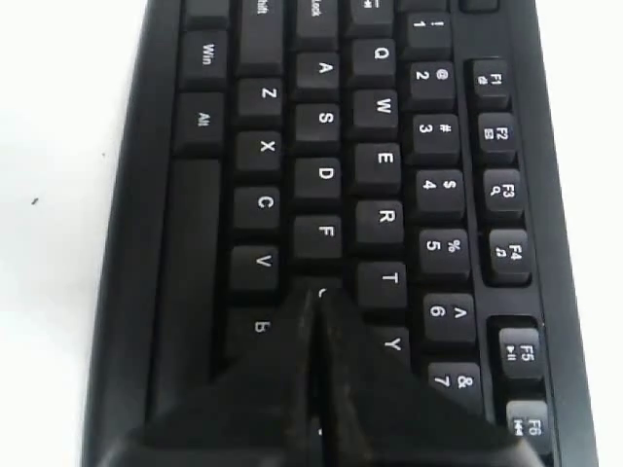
Euclidean distance to the keyboard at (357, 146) from fingertips: 2.6 inches
